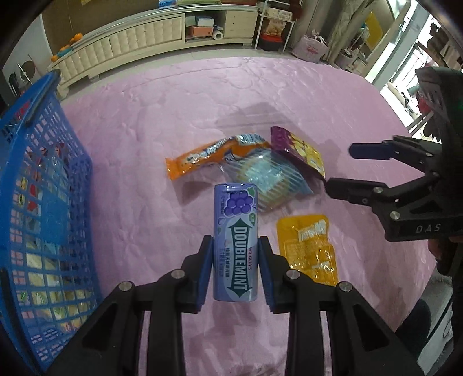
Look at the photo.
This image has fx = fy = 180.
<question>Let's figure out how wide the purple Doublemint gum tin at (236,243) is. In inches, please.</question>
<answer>1.0 inches</answer>
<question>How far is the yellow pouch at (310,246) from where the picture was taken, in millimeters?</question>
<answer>158 millimeters</answer>
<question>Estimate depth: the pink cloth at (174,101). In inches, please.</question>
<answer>8.5 inches</answer>
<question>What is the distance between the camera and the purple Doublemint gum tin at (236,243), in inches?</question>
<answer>3.9 inches</answer>
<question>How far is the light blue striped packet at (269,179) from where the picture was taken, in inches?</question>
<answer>6.3 inches</answer>
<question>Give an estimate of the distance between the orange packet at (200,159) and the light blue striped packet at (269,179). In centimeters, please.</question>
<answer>6.7 centimeters</answer>
